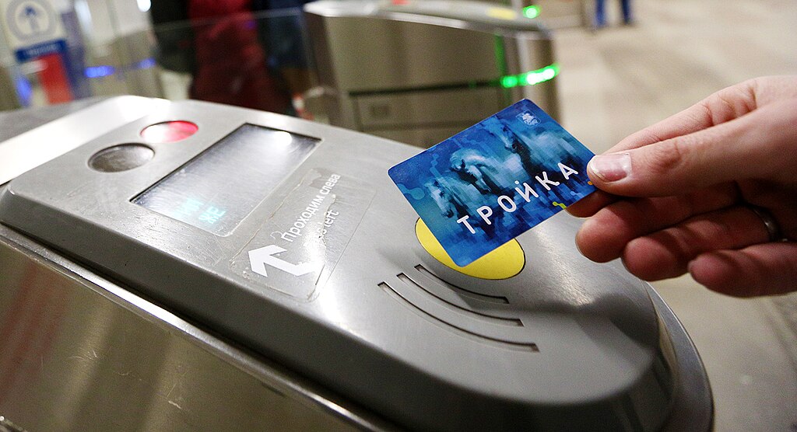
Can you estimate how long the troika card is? It's 0.087 meters long.
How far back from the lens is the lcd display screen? Its depth is about 0.432 meters.
